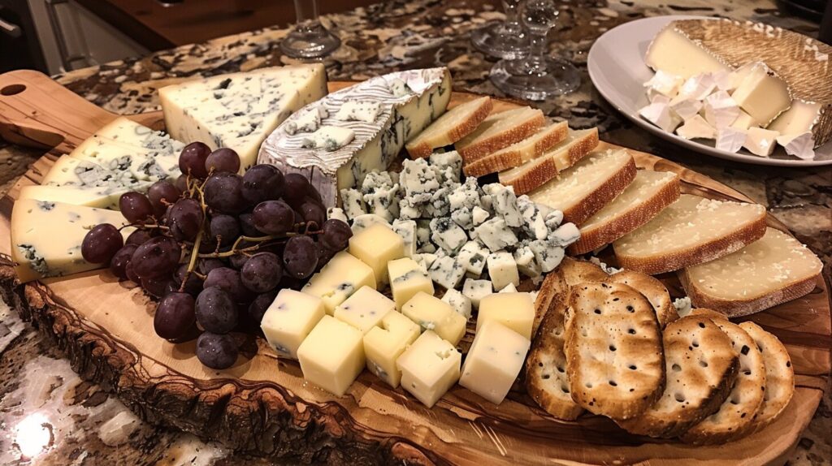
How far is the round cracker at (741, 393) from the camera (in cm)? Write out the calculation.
Endpoints: (720, 313), (717, 443)
True size ≈ 6.4 cm
Apparent size = √((720 − 717)² + (443 − 313)²) = 130 px
Focal length ≈ 540 px
Depth = focal length × true size ÷ apparent size = 540 × 6.4 ÷ 130 = 26.6 cm
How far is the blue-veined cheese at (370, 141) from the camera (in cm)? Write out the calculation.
Endpoints: (302, 175), (446, 68)
True size ≈ 13.4 cm
Apparent size = √((446 − 302)² + (175 − 68)²) = 179 px
Depth = focal length × true size ÷ apparent size = 540 × 13.4 ÷ 179 = 40.4 cm
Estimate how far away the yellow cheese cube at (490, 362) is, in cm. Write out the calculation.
Endpoints: (510, 328), (476, 394)
True size ≈ 3.8 cm
Apparent size = √((510 − 476)² + (394 − 328)²) = 74 px
Depth = focal length × true size ÷ apparent size = 540 × 3.8 ÷ 74 = 27.7 cm
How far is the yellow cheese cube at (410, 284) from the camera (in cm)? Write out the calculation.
Endpoints: (392, 260), (408, 301)
True size ≈ 2.6 cm
Apparent size = √((408 − 392)² + (301 − 260)²) = 44 px
Depth = focal length × true size ÷ apparent size = 540 × 2.6 ÷ 44 = 31.9 cm
